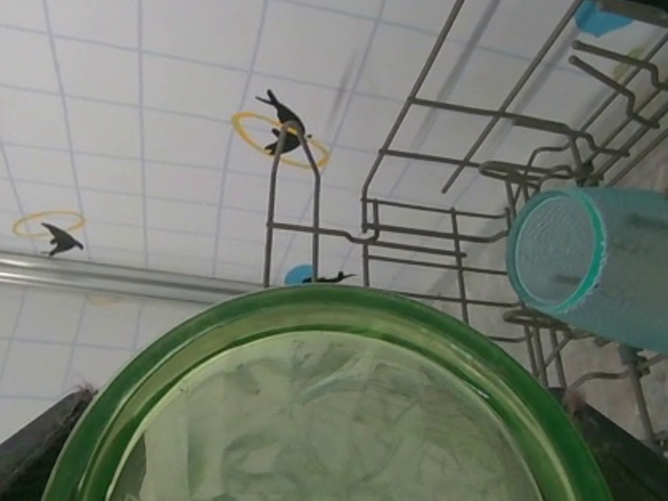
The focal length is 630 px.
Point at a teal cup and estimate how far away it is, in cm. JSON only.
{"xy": [659, 270], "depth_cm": 24.7}
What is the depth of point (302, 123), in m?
0.583
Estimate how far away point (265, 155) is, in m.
0.626
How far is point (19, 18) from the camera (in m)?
0.493
